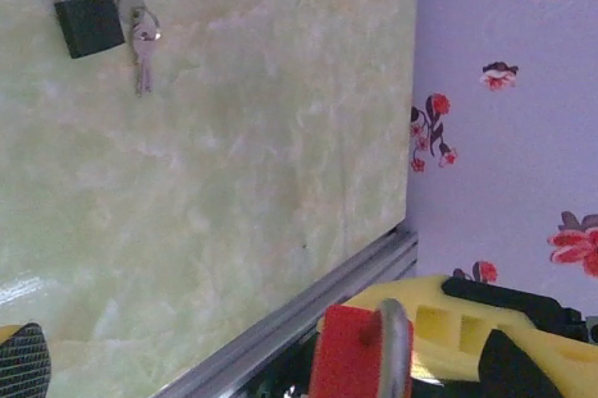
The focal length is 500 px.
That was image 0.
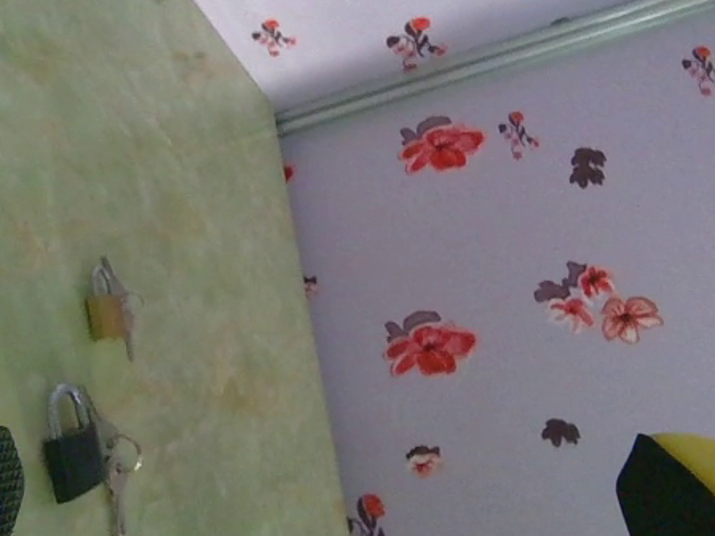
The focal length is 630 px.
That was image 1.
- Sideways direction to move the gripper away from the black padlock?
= right
